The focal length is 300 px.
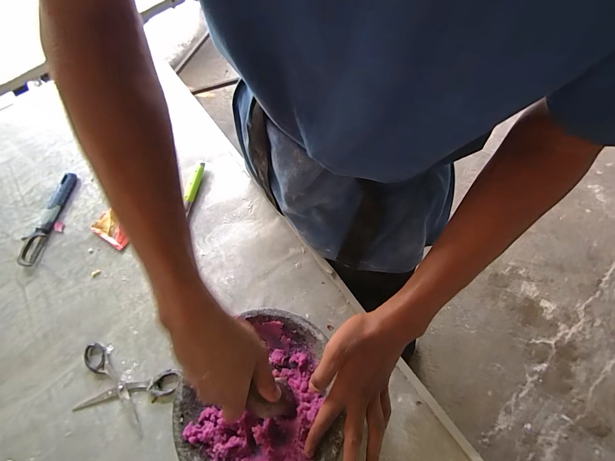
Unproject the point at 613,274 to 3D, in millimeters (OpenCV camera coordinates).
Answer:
(1153, 165, 1127)

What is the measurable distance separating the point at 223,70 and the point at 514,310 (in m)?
1.843

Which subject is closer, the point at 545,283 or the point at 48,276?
the point at 48,276

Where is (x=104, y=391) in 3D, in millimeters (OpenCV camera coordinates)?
(-282, 223, 415)

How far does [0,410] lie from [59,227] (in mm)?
280

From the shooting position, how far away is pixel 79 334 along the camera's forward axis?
0.451 metres

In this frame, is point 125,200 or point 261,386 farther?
point 261,386

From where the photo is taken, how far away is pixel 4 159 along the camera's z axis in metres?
0.607

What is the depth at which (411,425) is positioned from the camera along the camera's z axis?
0.368m

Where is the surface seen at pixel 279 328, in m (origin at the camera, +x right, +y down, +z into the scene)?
(-0.037, 0.129, 0.391)

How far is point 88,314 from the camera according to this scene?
0.466 m

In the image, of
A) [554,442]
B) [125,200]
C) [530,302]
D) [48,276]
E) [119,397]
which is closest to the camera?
[125,200]

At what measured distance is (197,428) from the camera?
34.4 cm

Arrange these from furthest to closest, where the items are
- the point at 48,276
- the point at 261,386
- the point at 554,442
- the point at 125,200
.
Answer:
1. the point at 554,442
2. the point at 48,276
3. the point at 261,386
4. the point at 125,200

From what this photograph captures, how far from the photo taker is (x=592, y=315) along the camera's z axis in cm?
106.9

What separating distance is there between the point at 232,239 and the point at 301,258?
0.400 feet

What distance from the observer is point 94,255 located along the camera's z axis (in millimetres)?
510

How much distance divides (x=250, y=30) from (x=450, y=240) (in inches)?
10.24

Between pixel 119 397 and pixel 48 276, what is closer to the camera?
pixel 119 397

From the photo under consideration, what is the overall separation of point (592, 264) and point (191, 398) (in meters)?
1.433

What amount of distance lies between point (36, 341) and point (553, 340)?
140.5 cm

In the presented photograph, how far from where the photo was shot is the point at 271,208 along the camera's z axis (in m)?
0.521

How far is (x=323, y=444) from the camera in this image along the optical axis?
325 millimetres
